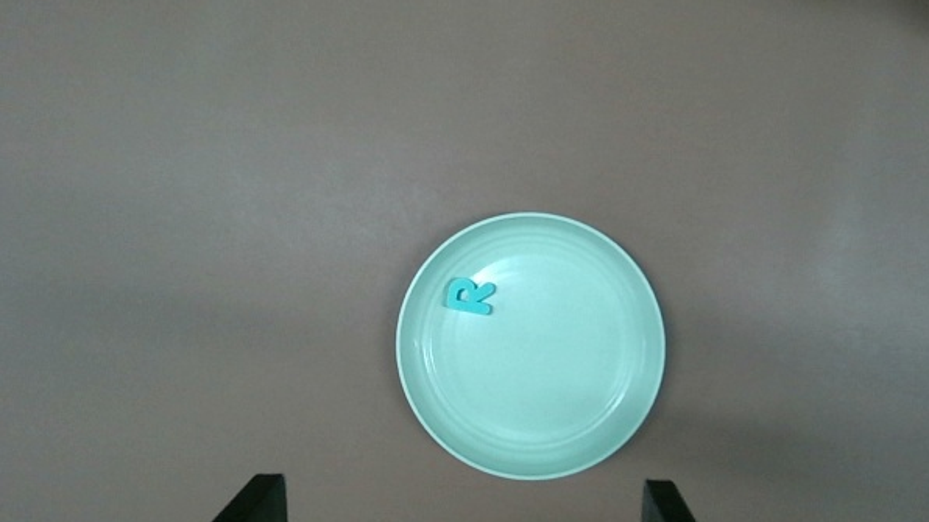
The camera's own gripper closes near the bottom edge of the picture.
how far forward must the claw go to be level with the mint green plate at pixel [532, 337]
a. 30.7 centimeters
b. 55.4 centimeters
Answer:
a
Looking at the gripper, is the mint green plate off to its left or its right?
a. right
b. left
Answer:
a
